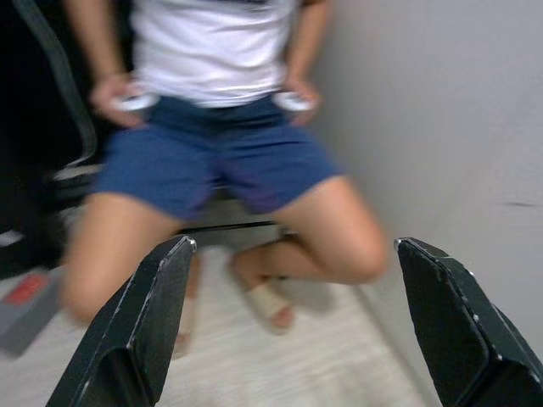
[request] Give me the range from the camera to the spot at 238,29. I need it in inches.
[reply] approximately 25.1 in
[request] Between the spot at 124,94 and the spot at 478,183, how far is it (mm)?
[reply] approximately 652 mm
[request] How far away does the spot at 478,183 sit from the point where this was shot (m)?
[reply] approximately 0.618 m
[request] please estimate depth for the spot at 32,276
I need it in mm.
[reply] approximately 827 mm
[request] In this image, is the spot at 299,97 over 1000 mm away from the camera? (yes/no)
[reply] no
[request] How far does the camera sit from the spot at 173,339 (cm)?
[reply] approximately 9.4 cm
